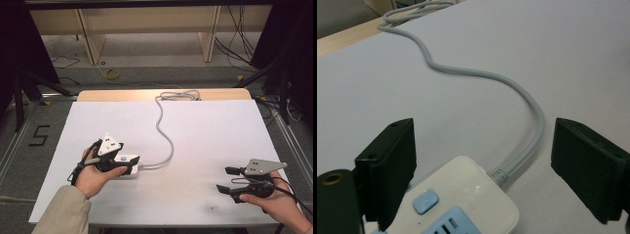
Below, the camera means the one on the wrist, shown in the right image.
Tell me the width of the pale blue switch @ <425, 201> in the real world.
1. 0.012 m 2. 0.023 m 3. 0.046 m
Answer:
1.
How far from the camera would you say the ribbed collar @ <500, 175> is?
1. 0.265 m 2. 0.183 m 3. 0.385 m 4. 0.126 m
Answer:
2.
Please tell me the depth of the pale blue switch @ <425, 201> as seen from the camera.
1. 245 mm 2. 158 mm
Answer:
2.
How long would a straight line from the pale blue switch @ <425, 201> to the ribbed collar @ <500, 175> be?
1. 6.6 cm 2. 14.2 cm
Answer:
1.
